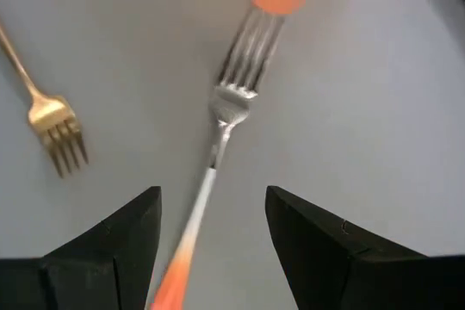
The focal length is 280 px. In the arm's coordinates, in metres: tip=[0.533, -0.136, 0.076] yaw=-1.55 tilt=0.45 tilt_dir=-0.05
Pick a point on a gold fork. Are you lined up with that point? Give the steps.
Gold fork: at (49, 112)
Spot straight below the gripper: (207, 190)
Gap right in the image: about -0.094 m
Gap up in the image: about 0.047 m
Image right, in the arm's axes = (cos(yaw), sin(yaw)) = (cos(-1.55), sin(-1.55)) = (0.021, -1.000)
Image up, in the arm's axes = (-sin(yaw), cos(yaw)) = (1.000, 0.021)
Move = gap right * image right + gap up * image up = -0.094 * (0.021, -1.000) + 0.047 * (1.000, 0.021) = (0.045, 0.095) m
Target = tip + move = (0.533, -0.136) + (0.045, 0.095) = (0.578, -0.041) m
Length of the move = sqrt(0.045^2 + 0.095^2) = 0.105 m
Lined up (within 0.02 m)? 0.105 >= 0.02, so no
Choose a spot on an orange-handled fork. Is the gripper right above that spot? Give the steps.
Orange-handled fork: at (216, 147)
Spot straight below the gripper: (207, 190)
Gap right in the image: about 0.007 m
Gap up in the image: about 0.027 m
Image right, in the arm's axes = (cos(yaw), sin(yaw)) = (cos(-1.55), sin(-1.55)) = (0.021, -1.000)
Image up, in the arm's axes = (-sin(yaw), cos(yaw)) = (1.000, 0.021)
Move = gap right * image right + gap up * image up = 0.007 * (0.021, -1.000) + 0.027 * (1.000, 0.021) = (0.027, -0.006) m
Target = tip + move = (0.533, -0.136) + (0.027, -0.006) = (0.560, -0.142) m
Length of the move = sqrt(0.027^2 + (-0.006)^2) = 0.028 m
Lined up (within 0.02 m)? 0.028 >= 0.02, so no
